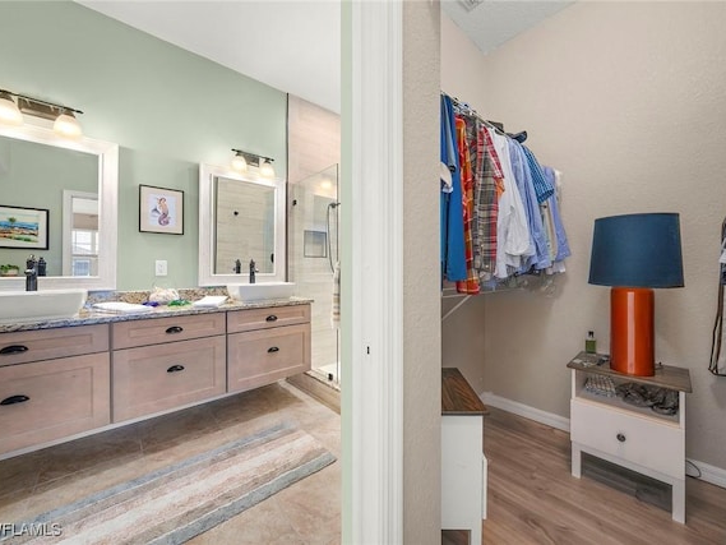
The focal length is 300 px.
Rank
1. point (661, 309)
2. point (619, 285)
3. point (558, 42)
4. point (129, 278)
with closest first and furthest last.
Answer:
point (619, 285) → point (661, 309) → point (558, 42) → point (129, 278)

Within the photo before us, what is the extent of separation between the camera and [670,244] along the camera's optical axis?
1154 millimetres

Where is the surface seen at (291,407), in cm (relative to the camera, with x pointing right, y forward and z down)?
(-53, 233, 103)

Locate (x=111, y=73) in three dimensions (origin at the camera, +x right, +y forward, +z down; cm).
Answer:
(-165, 211, -132)

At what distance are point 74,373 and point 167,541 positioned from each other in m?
0.99

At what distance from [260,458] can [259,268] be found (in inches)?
61.3

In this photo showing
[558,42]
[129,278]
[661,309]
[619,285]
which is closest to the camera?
[619,285]

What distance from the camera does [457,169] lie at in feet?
3.59

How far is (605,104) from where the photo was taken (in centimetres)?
167

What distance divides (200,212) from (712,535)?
333 centimetres

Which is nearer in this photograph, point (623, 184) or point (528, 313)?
point (623, 184)

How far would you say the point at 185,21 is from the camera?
211 cm

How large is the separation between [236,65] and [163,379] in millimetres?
2427

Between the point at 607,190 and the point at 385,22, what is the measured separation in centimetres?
169

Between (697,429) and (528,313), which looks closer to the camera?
(697,429)

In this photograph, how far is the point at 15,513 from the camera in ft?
4.62

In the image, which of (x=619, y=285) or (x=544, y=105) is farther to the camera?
(x=544, y=105)

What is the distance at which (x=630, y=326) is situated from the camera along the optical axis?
1322 millimetres

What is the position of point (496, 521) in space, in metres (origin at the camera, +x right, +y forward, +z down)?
(0.56, 1.21, 1.03)

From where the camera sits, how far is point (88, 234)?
2.04 meters

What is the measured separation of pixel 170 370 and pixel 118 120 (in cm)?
170

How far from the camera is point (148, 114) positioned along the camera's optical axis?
225 centimetres

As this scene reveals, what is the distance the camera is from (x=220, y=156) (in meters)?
2.58
